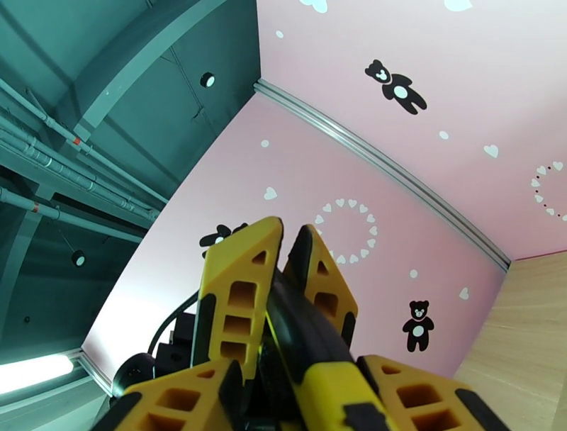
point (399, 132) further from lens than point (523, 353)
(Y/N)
Y
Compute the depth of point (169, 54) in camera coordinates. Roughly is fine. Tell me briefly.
2.4 metres, roughly.
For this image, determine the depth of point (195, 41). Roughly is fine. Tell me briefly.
About 2.6 metres from the camera.
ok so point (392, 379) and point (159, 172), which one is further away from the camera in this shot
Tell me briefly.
Farther: point (159, 172)
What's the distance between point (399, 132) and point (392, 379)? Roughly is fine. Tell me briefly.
They're about 0.7 metres apart.
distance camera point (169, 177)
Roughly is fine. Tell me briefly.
Looks like 3.6 metres.
